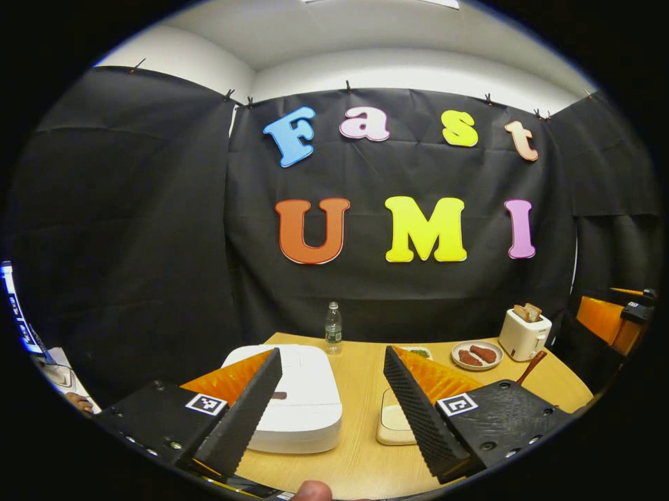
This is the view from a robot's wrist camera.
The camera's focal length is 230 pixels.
From the viewpoint of this photo, the point at (392, 176) is 81.7 cm away.
Seen from the camera, the point at (235, 335) lies at a depth of 87.6 cm.
The point at (267, 343) and the point at (261, 135) differ in depth, and the closer of them is the point at (267, 343).
The Euclidean distance from the point at (238, 139) to the point at (387, 255) measures 94.3 cm.
The z-distance from the camera to the point at (387, 255) is 81.8 cm.
